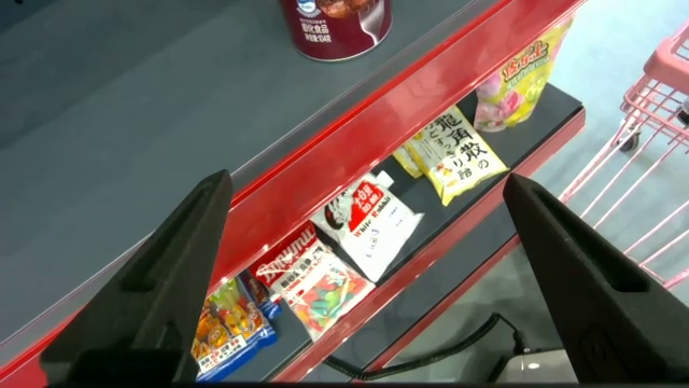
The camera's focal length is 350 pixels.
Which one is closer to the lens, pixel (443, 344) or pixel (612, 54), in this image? pixel (443, 344)
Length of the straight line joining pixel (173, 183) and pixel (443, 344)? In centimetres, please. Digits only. 92.6
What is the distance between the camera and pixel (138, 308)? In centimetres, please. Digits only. 7.2
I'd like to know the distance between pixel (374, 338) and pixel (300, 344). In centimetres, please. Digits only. 42.0
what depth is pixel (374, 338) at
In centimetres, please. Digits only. 91.6
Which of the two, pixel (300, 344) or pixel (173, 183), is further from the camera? pixel (300, 344)
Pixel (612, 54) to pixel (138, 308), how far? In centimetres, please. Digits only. 159.1
